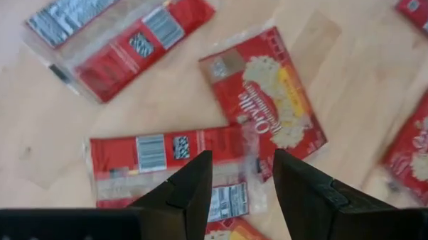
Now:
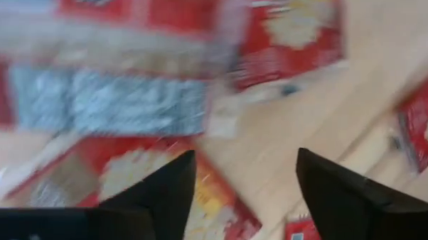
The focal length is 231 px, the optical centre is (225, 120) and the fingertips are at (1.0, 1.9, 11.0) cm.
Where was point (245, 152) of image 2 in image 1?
[278, 219]
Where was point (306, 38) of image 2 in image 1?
[298, 139]
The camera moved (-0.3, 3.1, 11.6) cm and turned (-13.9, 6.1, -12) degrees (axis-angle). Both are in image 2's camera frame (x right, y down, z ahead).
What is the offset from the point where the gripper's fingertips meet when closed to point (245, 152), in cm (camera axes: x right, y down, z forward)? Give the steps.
Match in image 1: (278, 219)
Lens distortion: small
With the camera's turn undone = (278, 219) rotated by (13.9, -6.1, 12) degrees = (236, 163)
Parallax in y = 163 − 152 = 11 px
Pixels from centre = 163 − 120 = 43 px
Depth = (focal length × move down − pixels from centre × move ahead) ÷ parallax = (231 × 3.1 − 43 × 11.6) ÷ 11 = (716.1 − 498.8) ÷ 11 = 217.3 ÷ 11 = 19.8 cm
Right of the camera = (x − centre x) × depth ÷ focal length = (245 − 225) × 19.8 ÷ 231 = 1.7 cm
Down from the camera = (y − centre y) × depth ÷ focal length = (152 − 120) × 19.8 ÷ 231 = 2.7 cm
Offset = (right, down, depth) − fingertips = (1.7, 2.7, 19.8) − (1.0, 1.9, 11.0) = (0.7, 0.8, 8.8) cm
Is that point where the fingertips would close? no
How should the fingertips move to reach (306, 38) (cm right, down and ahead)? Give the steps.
Match in image 1: (298, 139)
Lens distortion: small
With the camera's turn undone = (298, 139) rotated by (13.9, -6.1, 12) degrees = (272, 95)
Parallax in y = 95 − 38 = 57 px
Pixels from centre = 95 − 120 = -25 px
Depth = (focal length × move down − pixels from centre × move ahead) ÷ parallax = (231 × 3.1 − (-25) × 11.6) ÷ 57 = (716.1 − (-290)) ÷ 57 = 1006.1 ÷ 57 = 17.7 cm
Right of the camera = (x − centre x) × depth ÷ focal length = (306 − 225) × 17.7 ÷ 231 = 6.2 cm
Down from the camera = (y − centre y) × depth ÷ focal length = (38 − 120) × 17.7 ÷ 231 = -6.3 cm
Offset = (right, down, depth) − fingertips = (6.2, -6.3, 17.7) − (1.0, 1.9, 11.0) = (5.2, -8.2, 6.7) cm
Is that point where the fingertips would close? no
